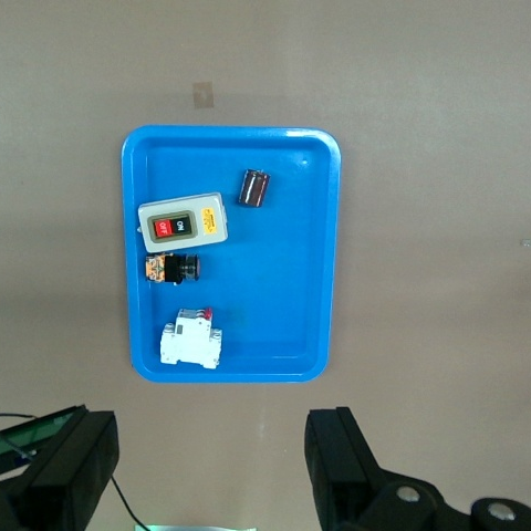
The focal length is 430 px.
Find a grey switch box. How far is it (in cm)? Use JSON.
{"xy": [184, 220], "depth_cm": 49.9}
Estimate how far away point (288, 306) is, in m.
0.590
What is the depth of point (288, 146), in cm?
53.1
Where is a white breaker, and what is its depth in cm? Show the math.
Location: (190, 340)
Endpoints: (160, 339), (221, 339)
Size in pixels = 221 - 160 = 61 px
True size ≈ 7.9 cm
Depth = focal length · true size / size in pixels = 430 · 7.9 / 61 = 55.7 cm
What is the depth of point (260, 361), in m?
0.600
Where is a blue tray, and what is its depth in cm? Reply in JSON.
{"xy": [320, 277], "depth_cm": 56.3}
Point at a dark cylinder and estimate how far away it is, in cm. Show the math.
Location: (257, 188)
Endpoints: (250, 206), (258, 170)
Size in pixels = √((258 - 250)² + (206 - 170)²) = 37 px
True size ≈ 4.4 cm
Depth = focal length · true size / size in pixels = 430 · 4.4 / 37 = 51.1 cm
